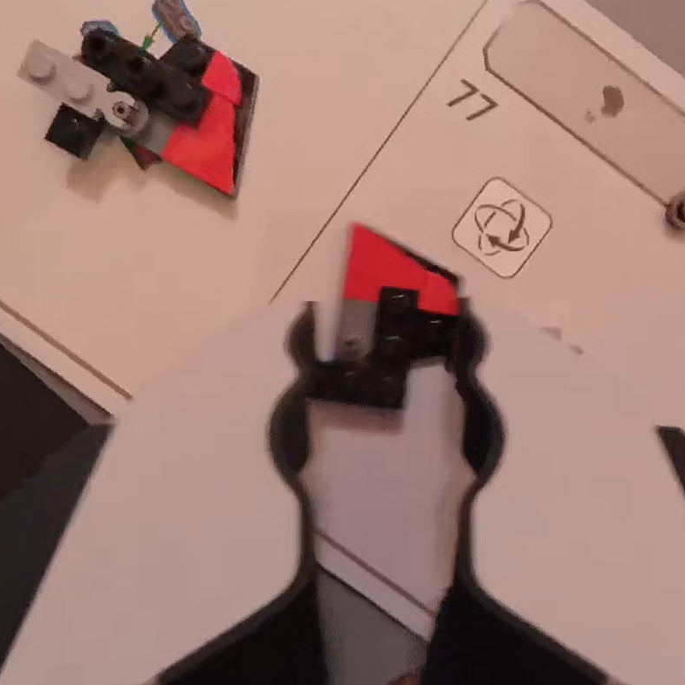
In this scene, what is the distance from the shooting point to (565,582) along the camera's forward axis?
7.0 cm

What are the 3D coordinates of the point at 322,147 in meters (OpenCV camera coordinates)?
(-0.003, -0.041, 0.147)

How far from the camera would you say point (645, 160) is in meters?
0.14

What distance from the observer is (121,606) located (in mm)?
72

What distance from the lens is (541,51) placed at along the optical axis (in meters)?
0.14

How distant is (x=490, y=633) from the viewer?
69 millimetres

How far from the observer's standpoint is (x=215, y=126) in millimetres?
142

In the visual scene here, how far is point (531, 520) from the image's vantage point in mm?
78

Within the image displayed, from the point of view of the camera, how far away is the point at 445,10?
0.14 meters

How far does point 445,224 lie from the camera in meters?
0.15
